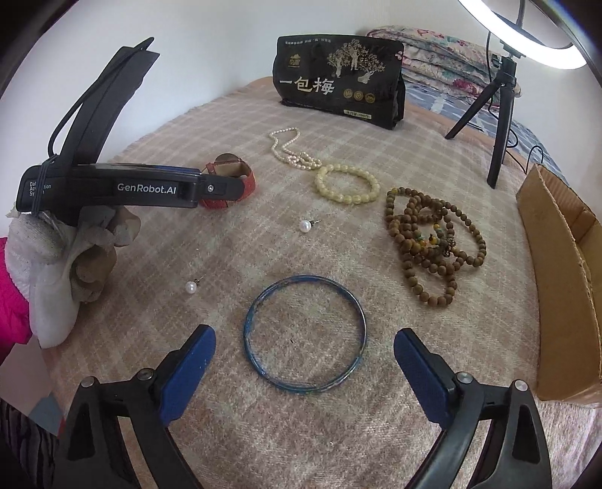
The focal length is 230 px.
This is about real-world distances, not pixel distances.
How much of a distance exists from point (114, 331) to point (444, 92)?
1244 millimetres

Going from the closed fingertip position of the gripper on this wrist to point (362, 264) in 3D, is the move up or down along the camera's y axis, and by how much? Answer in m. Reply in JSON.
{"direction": "up", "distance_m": 0.035}

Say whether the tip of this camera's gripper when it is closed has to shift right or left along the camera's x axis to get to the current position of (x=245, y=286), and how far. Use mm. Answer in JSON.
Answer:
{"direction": "left", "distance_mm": 38}

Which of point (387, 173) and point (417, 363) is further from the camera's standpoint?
point (387, 173)

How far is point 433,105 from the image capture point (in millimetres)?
484

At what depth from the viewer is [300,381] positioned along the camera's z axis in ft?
0.362

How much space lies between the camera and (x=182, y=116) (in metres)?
0.386

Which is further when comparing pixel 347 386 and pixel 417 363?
pixel 347 386

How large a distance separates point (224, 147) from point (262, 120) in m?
0.098

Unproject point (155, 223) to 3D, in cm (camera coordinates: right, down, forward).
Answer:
(-14.1, -3.7, 18.8)

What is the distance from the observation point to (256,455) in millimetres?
86

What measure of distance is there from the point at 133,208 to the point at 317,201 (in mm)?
205

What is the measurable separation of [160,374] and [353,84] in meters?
0.398

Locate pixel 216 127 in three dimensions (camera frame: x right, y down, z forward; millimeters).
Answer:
(-139, -216, 310)

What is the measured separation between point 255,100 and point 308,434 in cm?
52.9

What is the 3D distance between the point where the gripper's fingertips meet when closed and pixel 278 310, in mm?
18

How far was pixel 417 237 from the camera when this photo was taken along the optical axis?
15.9 centimetres

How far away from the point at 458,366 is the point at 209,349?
0.139 metres

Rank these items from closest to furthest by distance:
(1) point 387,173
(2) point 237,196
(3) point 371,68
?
1. (2) point 237,196
2. (1) point 387,173
3. (3) point 371,68

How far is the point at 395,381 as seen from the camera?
0.106 metres

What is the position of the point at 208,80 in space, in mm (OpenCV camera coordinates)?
(-226, -433, 393)

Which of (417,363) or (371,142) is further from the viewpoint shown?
(371,142)

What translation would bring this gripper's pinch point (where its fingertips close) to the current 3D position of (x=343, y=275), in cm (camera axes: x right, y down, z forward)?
(2.5, -2.8, 1.8)

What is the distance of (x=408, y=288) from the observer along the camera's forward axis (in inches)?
5.45

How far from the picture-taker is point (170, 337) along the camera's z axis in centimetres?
12.6

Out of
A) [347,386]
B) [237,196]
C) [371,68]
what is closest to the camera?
[347,386]

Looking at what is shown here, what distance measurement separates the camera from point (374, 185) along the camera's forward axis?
196mm
